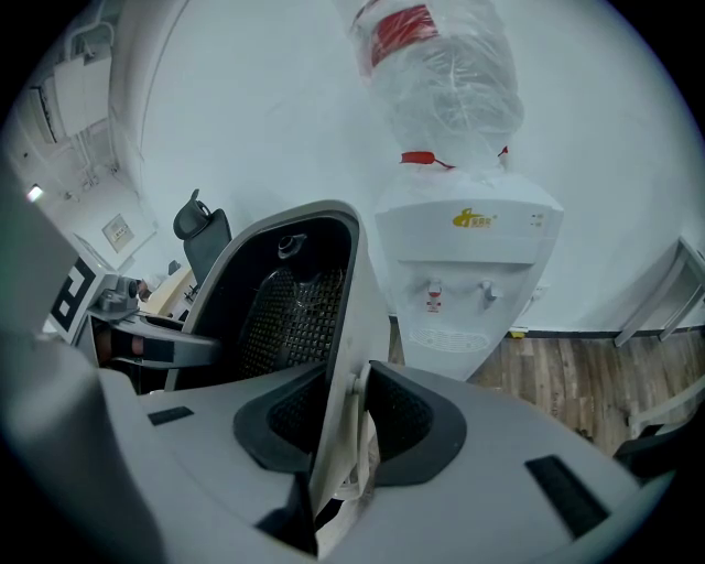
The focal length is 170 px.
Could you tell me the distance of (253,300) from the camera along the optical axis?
0.18 m

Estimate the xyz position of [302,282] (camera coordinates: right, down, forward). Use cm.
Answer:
(-5.0, 0.0, 16.4)

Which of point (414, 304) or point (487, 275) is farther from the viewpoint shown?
point (414, 304)

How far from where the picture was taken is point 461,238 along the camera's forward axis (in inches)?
8.99

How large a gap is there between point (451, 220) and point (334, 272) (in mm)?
191

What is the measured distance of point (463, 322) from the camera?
15.40 inches

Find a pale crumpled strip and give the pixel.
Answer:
[362, 468]

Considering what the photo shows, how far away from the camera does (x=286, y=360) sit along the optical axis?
145 mm

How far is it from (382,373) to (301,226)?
0.13 m

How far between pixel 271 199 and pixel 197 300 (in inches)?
26.73

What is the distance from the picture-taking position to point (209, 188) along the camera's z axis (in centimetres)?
76.4

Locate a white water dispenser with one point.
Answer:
(468, 277)

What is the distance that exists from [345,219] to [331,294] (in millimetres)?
69

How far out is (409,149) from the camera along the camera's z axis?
10.60 inches

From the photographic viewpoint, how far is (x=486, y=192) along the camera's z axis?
183 mm

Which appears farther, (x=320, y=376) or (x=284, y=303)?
(x=284, y=303)

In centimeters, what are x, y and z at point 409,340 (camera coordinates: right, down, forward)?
(18.5, 19.2, 51.1)

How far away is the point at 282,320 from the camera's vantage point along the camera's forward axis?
0.16m

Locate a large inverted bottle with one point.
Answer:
(441,67)

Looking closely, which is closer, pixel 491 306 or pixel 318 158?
pixel 491 306
